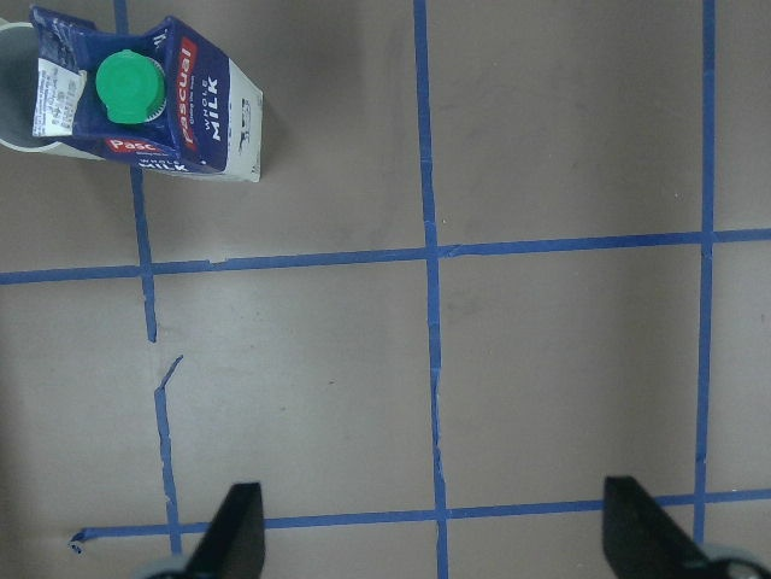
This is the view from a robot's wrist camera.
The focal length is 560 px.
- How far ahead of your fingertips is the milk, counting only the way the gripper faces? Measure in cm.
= 13.2
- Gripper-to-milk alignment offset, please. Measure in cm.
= 13.0 to the left and 13.3 up
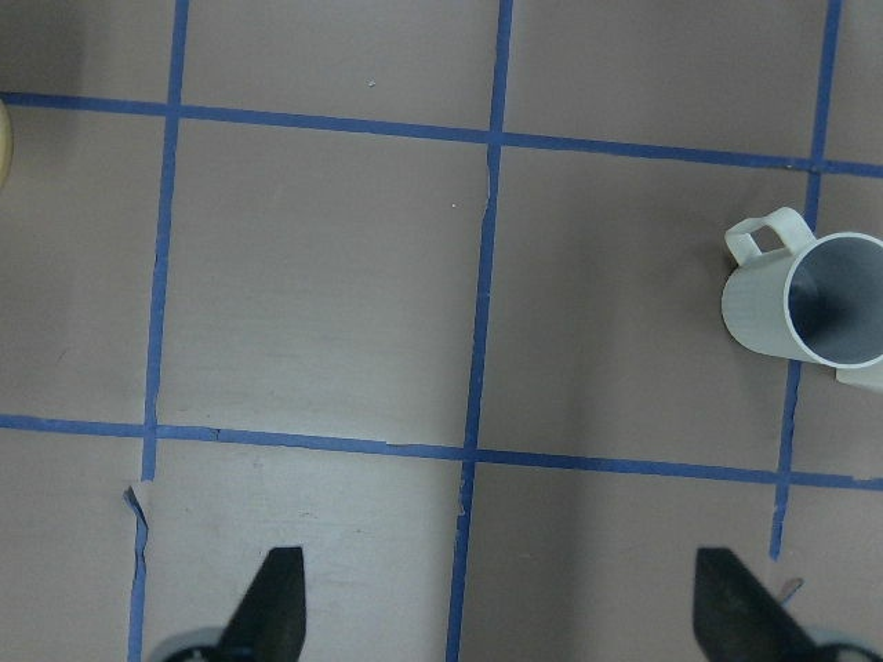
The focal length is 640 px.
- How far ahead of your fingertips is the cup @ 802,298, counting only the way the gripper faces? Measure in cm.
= 33.3
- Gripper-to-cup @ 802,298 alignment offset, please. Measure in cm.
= 25.5 to the right and 4.7 up
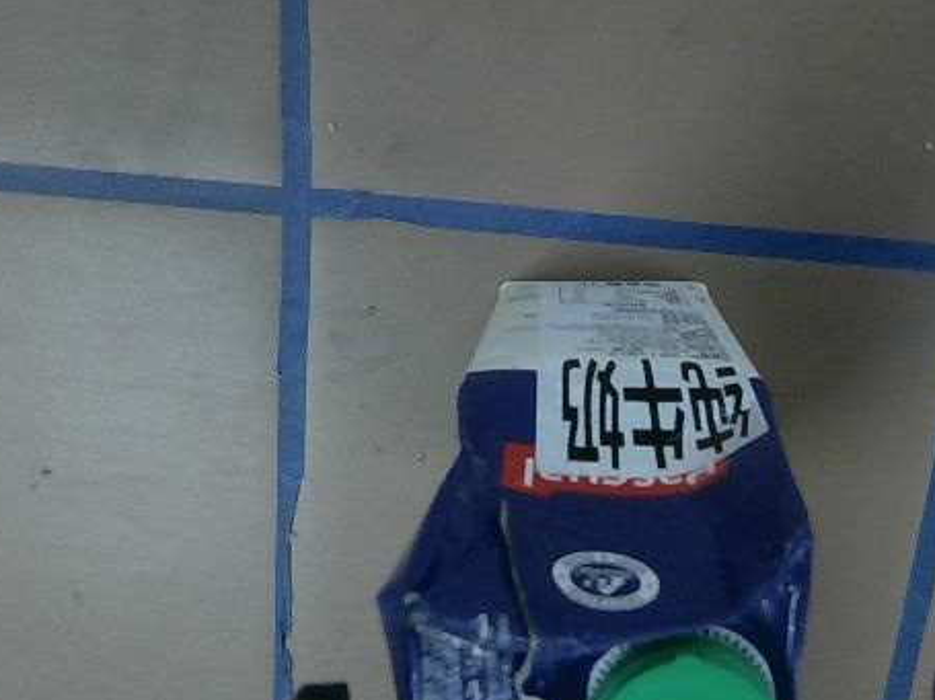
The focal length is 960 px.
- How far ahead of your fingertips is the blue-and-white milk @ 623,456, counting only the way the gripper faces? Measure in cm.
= 4.3
